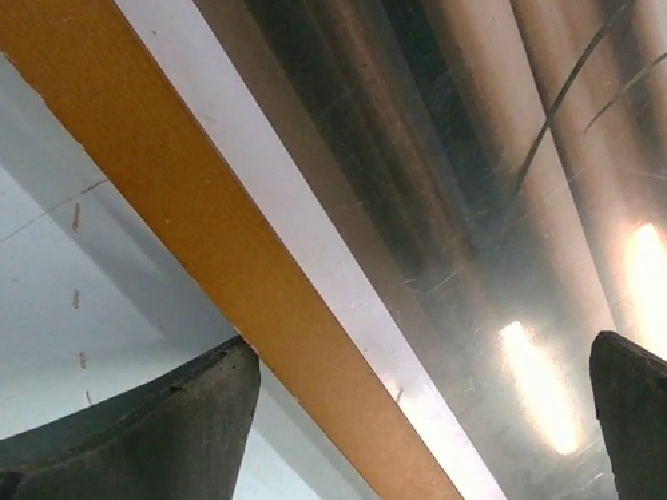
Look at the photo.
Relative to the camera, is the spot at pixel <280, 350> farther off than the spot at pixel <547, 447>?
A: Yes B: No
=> B
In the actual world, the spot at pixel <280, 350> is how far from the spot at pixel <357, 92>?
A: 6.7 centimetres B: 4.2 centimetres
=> A
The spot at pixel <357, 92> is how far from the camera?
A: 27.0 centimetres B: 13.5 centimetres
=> B
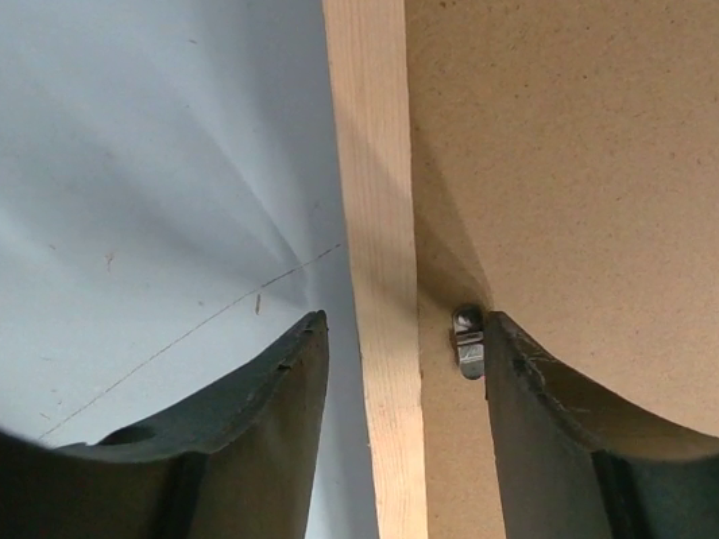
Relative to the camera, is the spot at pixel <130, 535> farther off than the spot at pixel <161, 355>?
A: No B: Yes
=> A
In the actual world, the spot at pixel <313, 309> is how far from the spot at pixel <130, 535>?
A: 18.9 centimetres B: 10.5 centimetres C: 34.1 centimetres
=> B
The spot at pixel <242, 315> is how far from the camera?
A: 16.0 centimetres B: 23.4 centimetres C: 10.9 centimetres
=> A
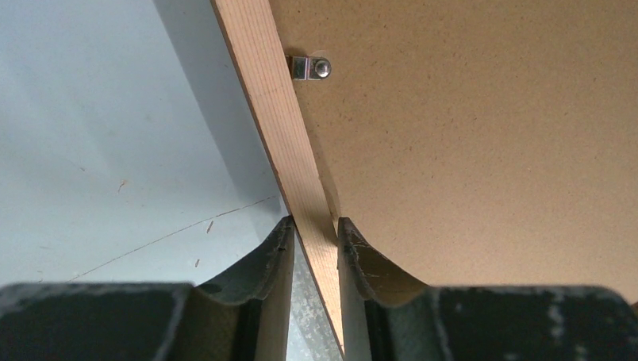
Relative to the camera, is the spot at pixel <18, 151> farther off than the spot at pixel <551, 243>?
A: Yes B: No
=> B
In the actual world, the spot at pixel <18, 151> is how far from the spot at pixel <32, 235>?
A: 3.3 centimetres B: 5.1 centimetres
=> A
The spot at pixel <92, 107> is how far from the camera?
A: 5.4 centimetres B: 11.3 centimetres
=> B
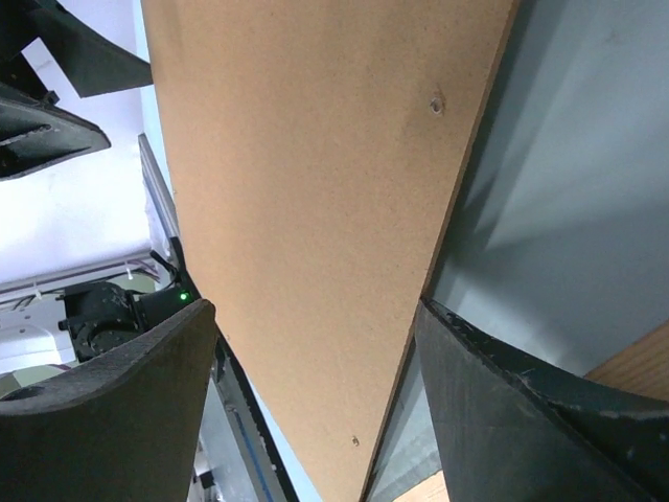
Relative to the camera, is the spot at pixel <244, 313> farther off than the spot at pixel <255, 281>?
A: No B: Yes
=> B
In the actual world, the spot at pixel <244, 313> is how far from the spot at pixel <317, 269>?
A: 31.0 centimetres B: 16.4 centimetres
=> B
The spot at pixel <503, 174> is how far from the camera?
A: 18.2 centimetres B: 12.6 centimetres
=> B
